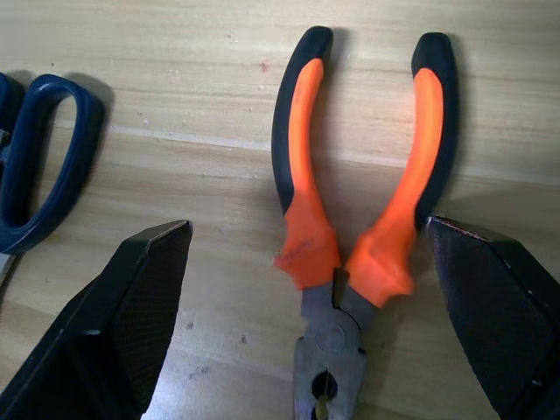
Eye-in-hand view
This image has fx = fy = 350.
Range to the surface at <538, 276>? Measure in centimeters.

roughly 6.5 centimeters

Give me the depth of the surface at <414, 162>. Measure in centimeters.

roughly 10.6 centimeters

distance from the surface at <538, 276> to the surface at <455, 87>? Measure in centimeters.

roughly 6.8 centimeters

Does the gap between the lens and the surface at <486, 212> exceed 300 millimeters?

no

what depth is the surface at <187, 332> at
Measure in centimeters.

roughly 12.8 centimeters

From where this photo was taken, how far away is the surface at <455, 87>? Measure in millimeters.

roughly 109 millimeters

